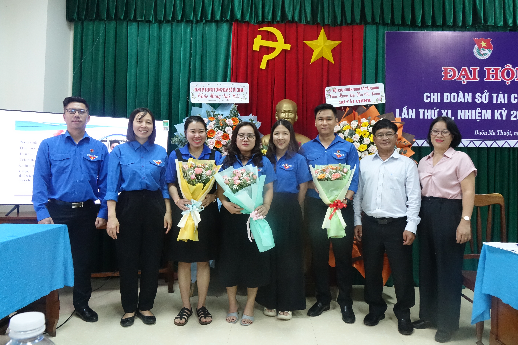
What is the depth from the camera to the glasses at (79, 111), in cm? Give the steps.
Edges: (66, 110), (87, 112)
Physical size across the view ≈ 16.4 cm
Size in pixels = √((87 - 66)² + (112 - 110)²) = 21 px
Focal length ≈ 360 px
Distance from the camera = focal length × physical size / size in pixels = 360 × 16.4 / 21 = 281.1 cm
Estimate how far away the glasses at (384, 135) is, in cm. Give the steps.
Edges: (374, 136), (397, 134)
Physical size across the view ≈ 17.8 cm
Size in pixels = √((397 - 374)² + (136 - 134)²) = 23 px
Distance from the camera = focal length × physical size / size in pixels = 360 × 17.8 / 23 = 278.6 cm
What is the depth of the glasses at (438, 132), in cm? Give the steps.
Edges: (430, 132), (450, 132)
Physical size across the view ≈ 15.2 cm
Size in pixels = 450 - 430 = 20 px
Distance from the camera = focal length × physical size / size in pixels = 360 × 15.2 / 20 = 273.6 cm
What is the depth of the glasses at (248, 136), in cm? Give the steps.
Edges: (236, 136), (255, 137)
Physical size across the view ≈ 14.6 cm
Size in pixels = √((255 - 236)² + (137 - 136)²) = 19 px
Distance from the camera = focal length × physical size / size in pixels = 360 × 14.6 / 19 = 276.6 cm
